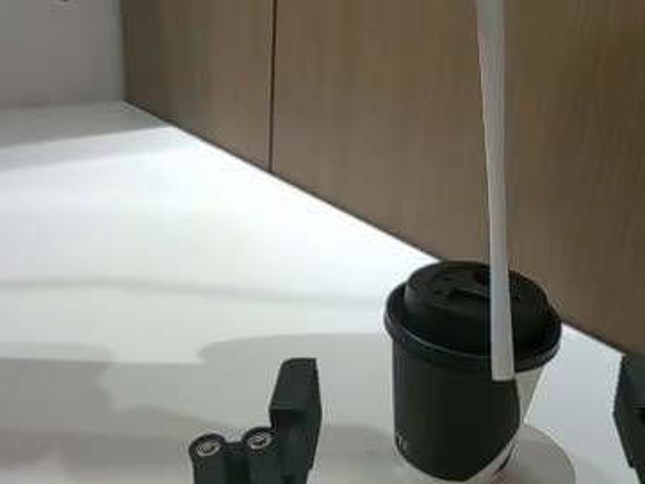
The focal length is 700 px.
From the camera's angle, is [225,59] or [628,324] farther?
[225,59]

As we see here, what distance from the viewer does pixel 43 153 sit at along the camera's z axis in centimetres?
88.0

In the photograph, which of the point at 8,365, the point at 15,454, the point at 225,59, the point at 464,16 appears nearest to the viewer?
the point at 15,454

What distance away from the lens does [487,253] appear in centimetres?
58.6

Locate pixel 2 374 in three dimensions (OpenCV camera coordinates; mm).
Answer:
(-194, 82, 454)

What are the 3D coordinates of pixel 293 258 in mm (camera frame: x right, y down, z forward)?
(-24, 15, 623)

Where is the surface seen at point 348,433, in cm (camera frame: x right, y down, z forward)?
(1.6, 11.4, 41.3)

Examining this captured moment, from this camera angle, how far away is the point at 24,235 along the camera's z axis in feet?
2.123

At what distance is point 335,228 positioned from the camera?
685 millimetres

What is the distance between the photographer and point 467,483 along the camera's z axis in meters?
0.356

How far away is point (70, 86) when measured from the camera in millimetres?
1172

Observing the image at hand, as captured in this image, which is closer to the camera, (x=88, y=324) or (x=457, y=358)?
(x=457, y=358)

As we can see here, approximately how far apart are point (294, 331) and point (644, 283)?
25.5 centimetres

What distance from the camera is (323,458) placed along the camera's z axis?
393mm

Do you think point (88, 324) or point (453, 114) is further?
point (453, 114)

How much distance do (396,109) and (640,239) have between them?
0.261 metres

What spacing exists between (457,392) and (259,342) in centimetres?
20.5

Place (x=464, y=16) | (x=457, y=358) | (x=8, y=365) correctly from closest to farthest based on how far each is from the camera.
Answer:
(x=457, y=358) < (x=8, y=365) < (x=464, y=16)

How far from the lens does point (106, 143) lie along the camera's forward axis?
94.1 cm

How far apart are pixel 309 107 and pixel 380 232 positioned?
0.164 m

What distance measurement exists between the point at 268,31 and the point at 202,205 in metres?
0.227

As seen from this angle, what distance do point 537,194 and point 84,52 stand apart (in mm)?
867

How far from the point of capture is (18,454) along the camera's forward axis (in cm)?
38.8
